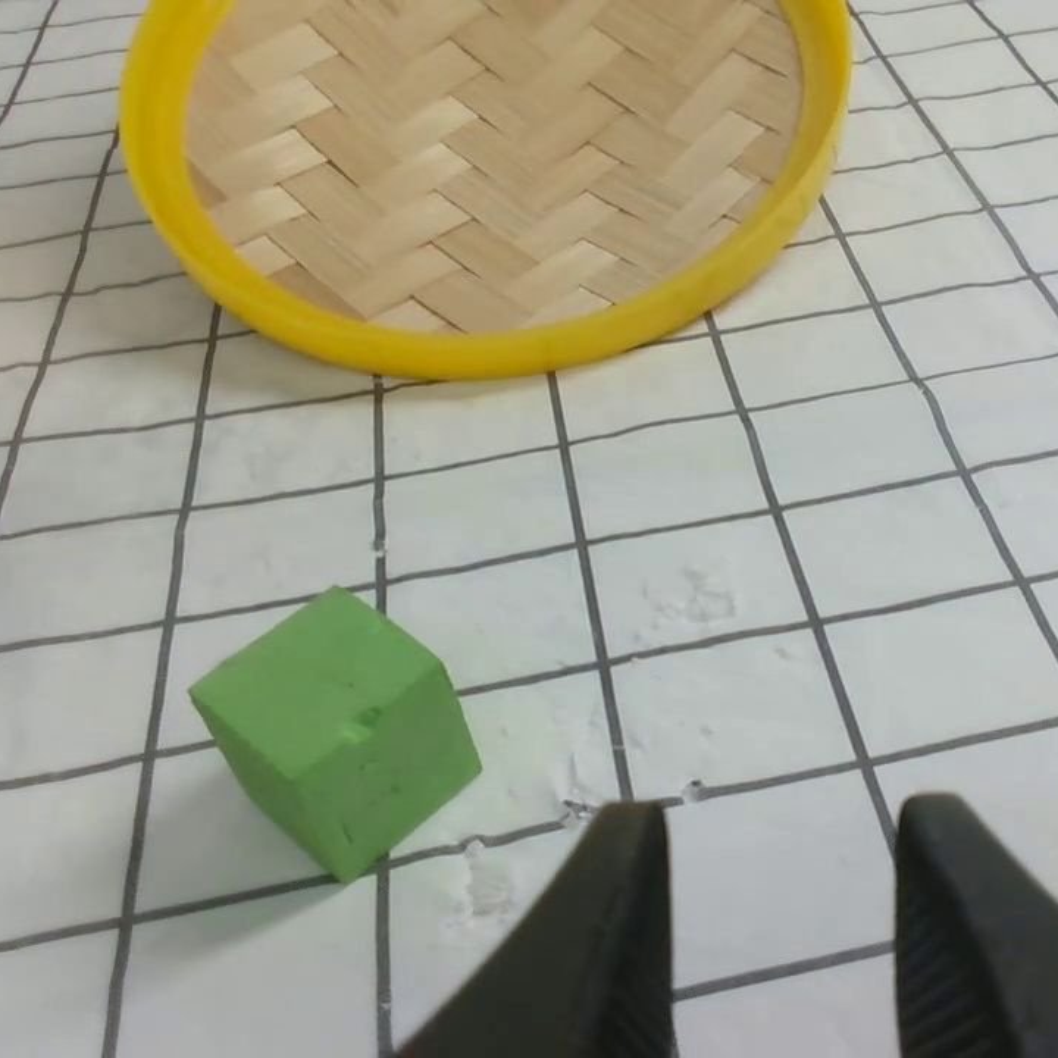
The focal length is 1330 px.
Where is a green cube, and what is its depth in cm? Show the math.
Position in the image: (326, 707)
Edges: (264, 634), (422, 820)
Span in pixels = √((422 - 264)² + (820 - 634)²) = 244 px
Real span ≈ 4.4 cm
Depth = focal length · real span / span in pixels = 1330 · 4.4 / 244 = 24.0 cm
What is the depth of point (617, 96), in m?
0.423
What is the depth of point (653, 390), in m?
0.352
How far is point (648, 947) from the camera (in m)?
0.096
